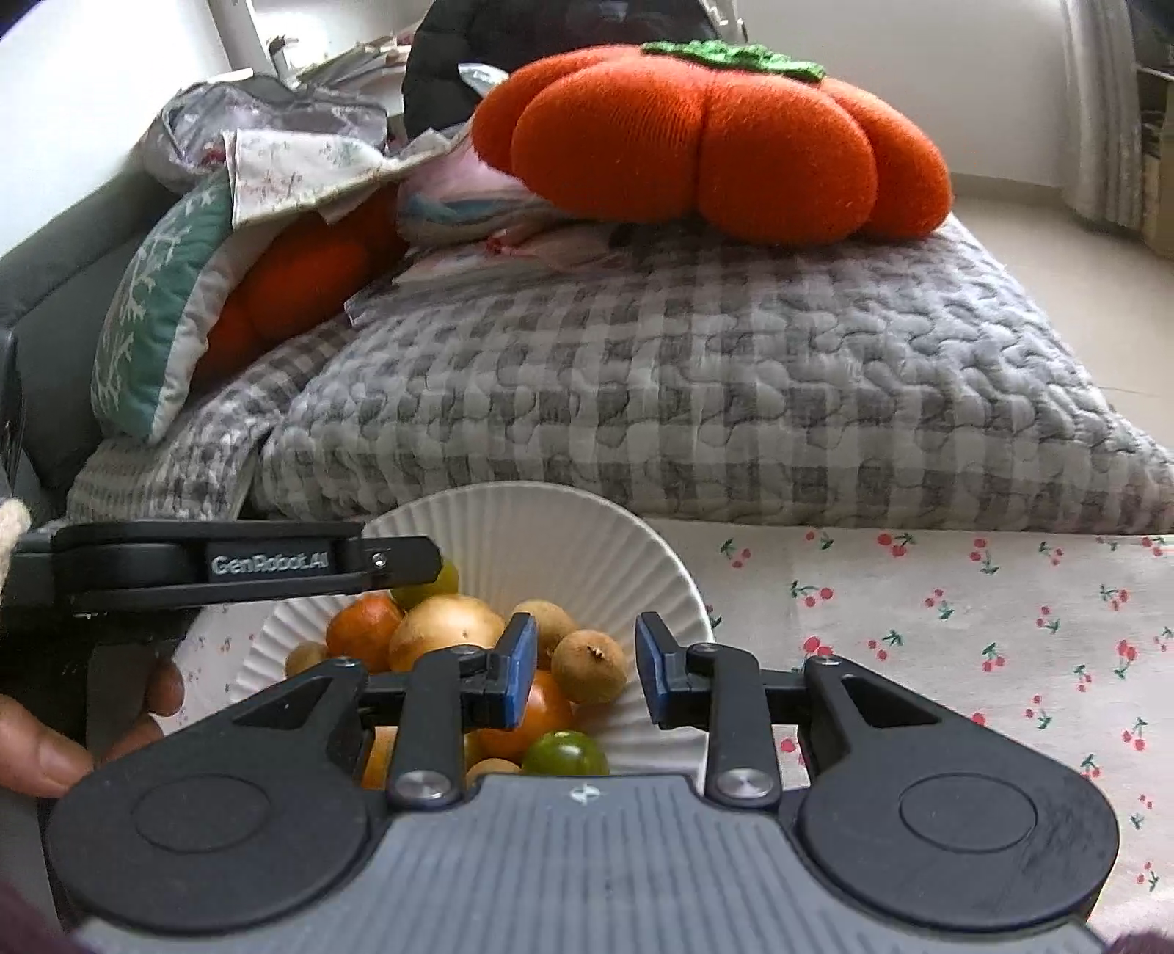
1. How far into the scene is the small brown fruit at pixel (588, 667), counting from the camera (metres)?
0.167 m
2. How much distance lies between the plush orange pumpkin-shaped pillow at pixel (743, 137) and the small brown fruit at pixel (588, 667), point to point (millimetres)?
272 mm
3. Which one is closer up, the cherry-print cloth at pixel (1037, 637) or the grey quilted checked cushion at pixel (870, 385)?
the cherry-print cloth
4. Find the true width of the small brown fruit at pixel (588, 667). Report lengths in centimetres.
2.4 cm
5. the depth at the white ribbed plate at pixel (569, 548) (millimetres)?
221 mm
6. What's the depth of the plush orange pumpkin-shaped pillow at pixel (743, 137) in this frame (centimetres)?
23.9 cm
